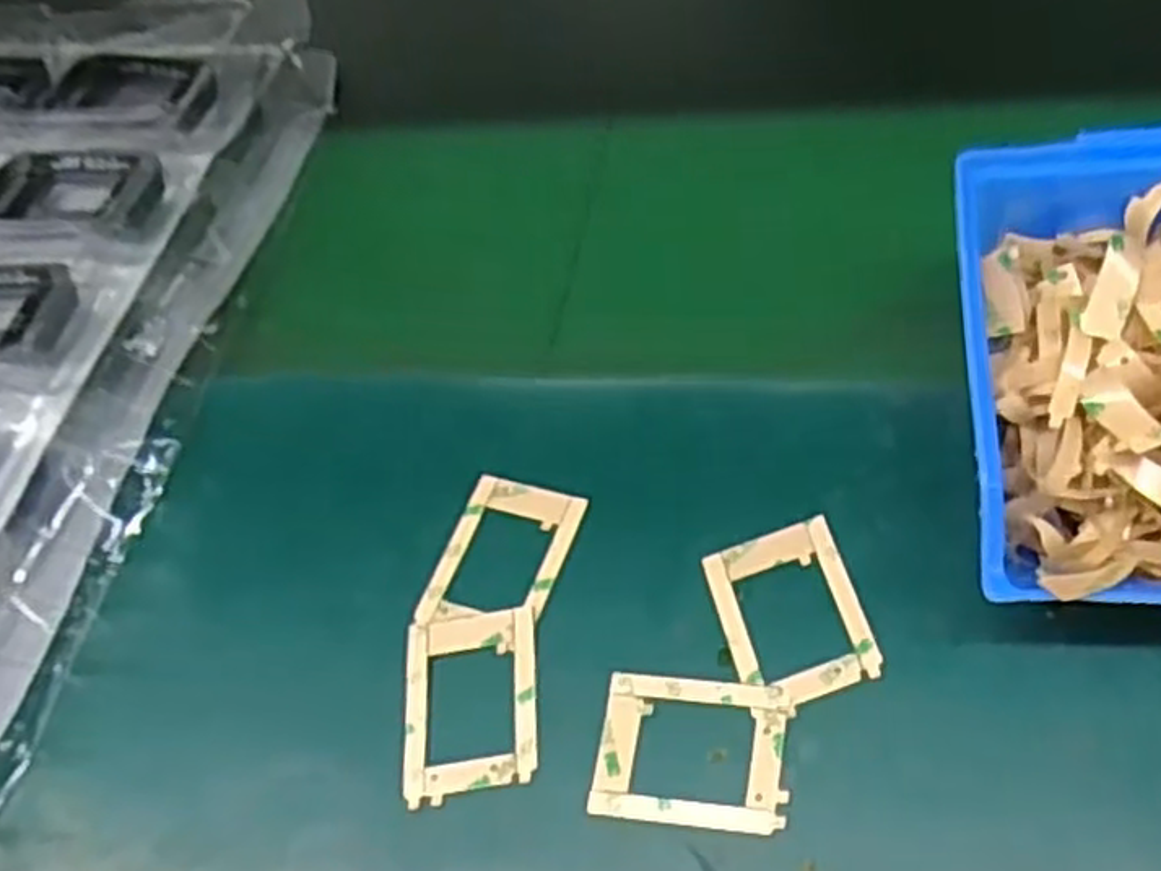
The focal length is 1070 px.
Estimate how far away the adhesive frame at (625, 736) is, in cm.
30.0
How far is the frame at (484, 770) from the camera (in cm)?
31.7
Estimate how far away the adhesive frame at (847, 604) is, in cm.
31.5
